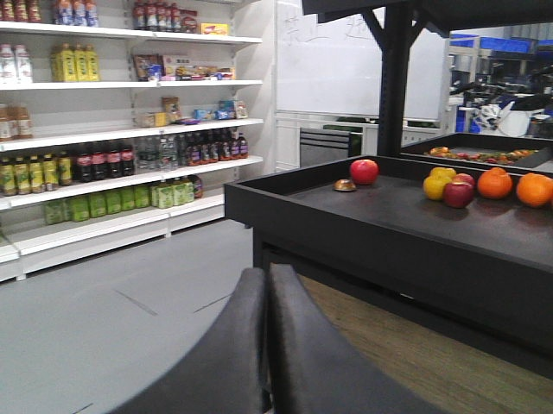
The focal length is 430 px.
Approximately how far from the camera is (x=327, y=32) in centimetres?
254.0

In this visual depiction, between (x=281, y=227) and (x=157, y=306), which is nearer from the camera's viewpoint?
(x=281, y=227)

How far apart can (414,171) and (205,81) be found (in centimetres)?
182.8

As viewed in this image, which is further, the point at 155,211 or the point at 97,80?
the point at 155,211

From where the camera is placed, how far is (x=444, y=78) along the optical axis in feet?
7.030

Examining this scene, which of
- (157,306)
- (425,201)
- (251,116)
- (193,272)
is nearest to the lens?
(425,201)

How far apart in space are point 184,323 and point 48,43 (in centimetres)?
181.7

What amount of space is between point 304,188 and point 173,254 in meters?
1.430

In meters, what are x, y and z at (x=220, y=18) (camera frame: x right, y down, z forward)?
(-0.365, -1.325, 3.312)

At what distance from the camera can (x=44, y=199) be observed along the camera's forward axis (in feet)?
7.764

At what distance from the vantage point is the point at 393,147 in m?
1.645

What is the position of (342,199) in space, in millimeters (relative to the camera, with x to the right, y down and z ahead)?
(225, 30, 1287)

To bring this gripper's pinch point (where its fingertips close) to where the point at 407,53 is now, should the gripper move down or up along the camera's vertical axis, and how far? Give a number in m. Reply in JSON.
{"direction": "up", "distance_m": 0.531}

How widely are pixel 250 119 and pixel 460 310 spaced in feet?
8.864

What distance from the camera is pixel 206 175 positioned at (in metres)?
3.420

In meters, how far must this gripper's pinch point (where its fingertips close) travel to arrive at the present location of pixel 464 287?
0.736

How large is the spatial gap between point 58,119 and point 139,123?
50.4cm

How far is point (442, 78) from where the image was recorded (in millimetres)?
2107

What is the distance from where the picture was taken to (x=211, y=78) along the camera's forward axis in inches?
120.44

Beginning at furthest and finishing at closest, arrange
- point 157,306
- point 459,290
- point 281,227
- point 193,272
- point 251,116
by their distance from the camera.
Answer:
point 251,116
point 193,272
point 157,306
point 281,227
point 459,290

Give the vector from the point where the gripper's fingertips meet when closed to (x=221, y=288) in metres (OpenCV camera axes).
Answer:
(-0.235, 0.471, 2.044)

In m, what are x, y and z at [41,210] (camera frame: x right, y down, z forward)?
(-1.400, 0.125, 2.656)

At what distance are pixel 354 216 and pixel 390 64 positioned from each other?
0.883 meters

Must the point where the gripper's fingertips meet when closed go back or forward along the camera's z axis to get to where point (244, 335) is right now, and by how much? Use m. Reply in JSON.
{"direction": "back", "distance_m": 0.039}

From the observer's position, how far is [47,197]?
7.797 ft

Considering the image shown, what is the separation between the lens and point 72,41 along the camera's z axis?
2.575 m

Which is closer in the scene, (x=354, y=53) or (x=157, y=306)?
(x=157, y=306)
